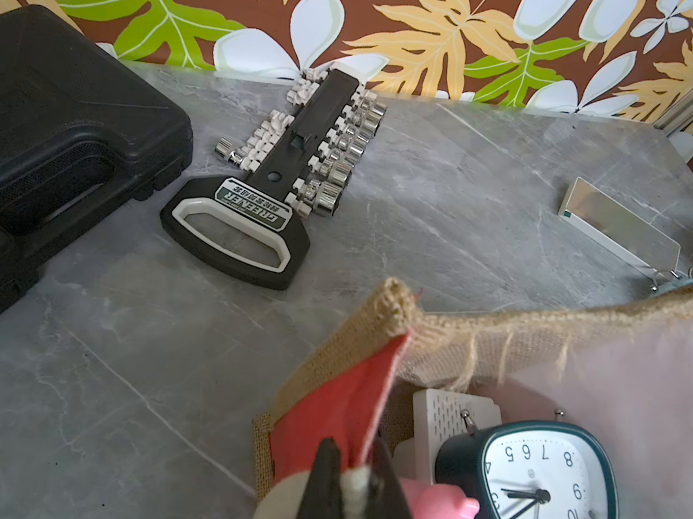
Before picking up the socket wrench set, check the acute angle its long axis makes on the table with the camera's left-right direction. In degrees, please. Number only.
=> 68
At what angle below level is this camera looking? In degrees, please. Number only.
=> 56
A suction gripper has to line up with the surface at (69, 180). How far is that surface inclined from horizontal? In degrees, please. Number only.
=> 75
